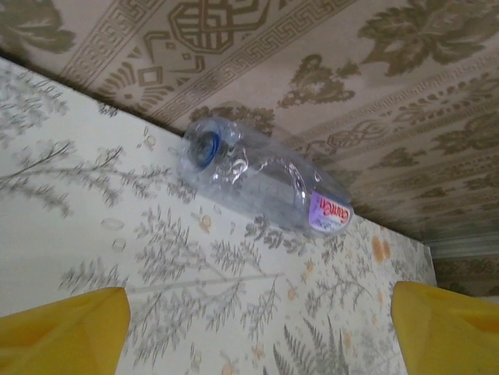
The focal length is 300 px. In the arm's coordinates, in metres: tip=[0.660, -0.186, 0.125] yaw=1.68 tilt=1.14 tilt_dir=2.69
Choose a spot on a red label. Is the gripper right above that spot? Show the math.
Red label: pixel (330, 208)
Where the gripper would land: (115, 310)
Offset right in the picture ~ 0.135 m
Offset up in the picture ~ 0.076 m
Picture right, in the arm's axes = (cos(yaw), sin(yaw)) = (cos(1.68), sin(1.68)) = (-0.109, 0.994)
Picture up, in the arm's axes = (-sin(yaw), cos(yaw)) = (-0.994, -0.109)
Move = offset right * picture right + offset up * picture up = 0.135 * (-0.109, 0.994) + 0.076 * (-0.994, -0.109) = (-0.090, 0.126) m
Goal = tip + move = (0.660, -0.186) + (-0.090, 0.126) = (0.570, -0.060) m
Length of the move = sqrt((-0.090)**2 + 0.126**2) = 0.155 m
Lined up (within 0.02 m)? 0.155 >= 0.02, so no
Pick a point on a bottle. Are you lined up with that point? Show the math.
Bottle: pixel (238, 167)
Where the gripper would land: (115, 310)
Offset right in the picture ~ 0.048 m
Offset up in the picture ~ 0.085 m
Picture right, in the arm's axes = (cos(yaw), sin(yaw)) = (cos(1.68), sin(1.68)) = (-0.109, 0.994)
Picture up, in the arm's axes = (-sin(yaw), cos(yaw)) = (-0.994, -0.109)
Move = offset right * picture right + offset up * picture up = 0.048 * (-0.109, 0.994) + 0.085 * (-0.994, -0.109) = (-0.090, 0.038) m
Goal = tip + move = (0.660, -0.186) + (-0.090, 0.038) = (0.570, -0.148) m
Length of the move = sqrt((-0.090)**2 + 0.038**2) = 0.098 m
Lined up (within 0.02 m)? 0.098 >= 0.02, so no
